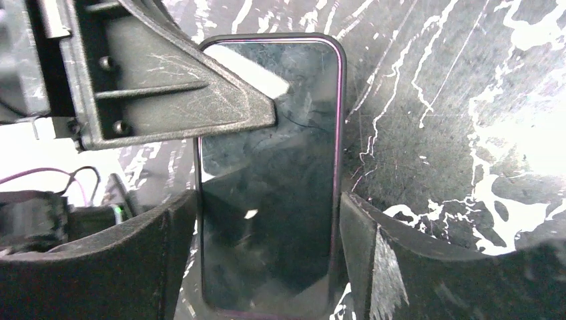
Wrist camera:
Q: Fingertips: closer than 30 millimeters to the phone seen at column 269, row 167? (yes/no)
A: yes
